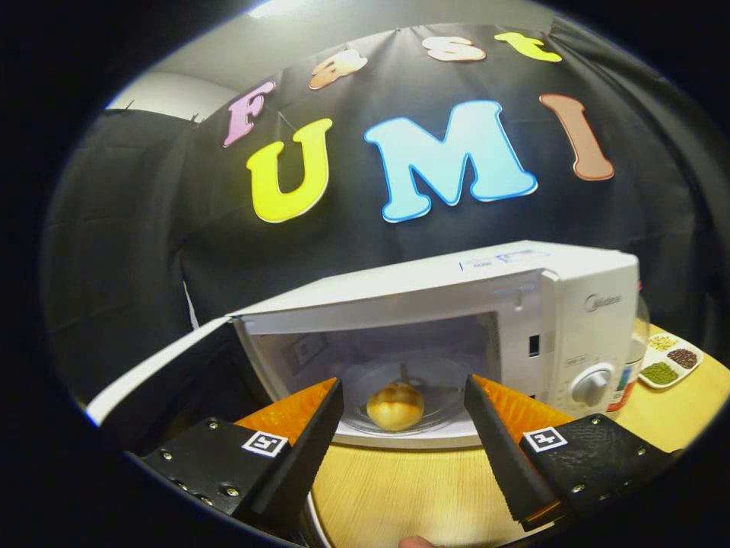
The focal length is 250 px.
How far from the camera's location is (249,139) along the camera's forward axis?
69.2 cm

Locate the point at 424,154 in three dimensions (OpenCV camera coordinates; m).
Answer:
(0.122, -0.308, 0.489)

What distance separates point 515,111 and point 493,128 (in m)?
0.09

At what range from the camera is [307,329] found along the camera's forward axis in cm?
21.9

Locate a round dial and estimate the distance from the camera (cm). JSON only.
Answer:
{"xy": [591, 384], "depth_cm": 10.9}

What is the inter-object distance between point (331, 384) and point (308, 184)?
602 mm

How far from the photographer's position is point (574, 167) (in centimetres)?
35.1

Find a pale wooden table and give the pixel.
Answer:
(404, 486)

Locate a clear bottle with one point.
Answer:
(632, 358)

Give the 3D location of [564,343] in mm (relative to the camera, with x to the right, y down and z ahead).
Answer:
(130, 53, 120)

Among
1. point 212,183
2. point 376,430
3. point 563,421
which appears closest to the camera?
point 563,421

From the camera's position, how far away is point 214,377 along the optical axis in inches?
7.61

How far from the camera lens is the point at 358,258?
591 mm

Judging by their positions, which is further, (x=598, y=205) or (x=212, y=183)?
(x=212, y=183)

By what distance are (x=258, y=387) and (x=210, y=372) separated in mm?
81

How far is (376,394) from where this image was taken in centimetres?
28.0

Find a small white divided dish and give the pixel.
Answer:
[671, 361]

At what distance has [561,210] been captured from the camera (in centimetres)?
38.6

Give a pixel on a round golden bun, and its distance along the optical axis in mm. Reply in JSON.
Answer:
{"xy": [395, 406], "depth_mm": 254}

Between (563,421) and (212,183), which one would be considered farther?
(212,183)

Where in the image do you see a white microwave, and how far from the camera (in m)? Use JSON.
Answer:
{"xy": [442, 304], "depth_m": 0.168}

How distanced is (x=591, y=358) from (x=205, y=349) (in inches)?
12.95

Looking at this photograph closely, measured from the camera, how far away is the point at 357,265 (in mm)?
594
